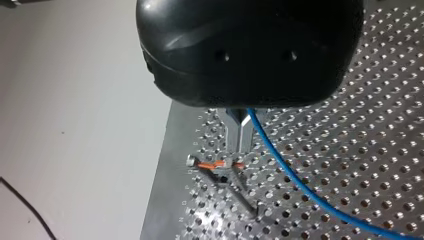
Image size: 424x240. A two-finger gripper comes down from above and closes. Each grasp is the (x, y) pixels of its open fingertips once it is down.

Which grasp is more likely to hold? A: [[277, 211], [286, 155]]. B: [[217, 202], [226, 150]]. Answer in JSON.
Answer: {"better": "B", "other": "misses"}

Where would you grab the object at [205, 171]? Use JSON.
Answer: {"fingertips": [[218, 193], [228, 156]]}

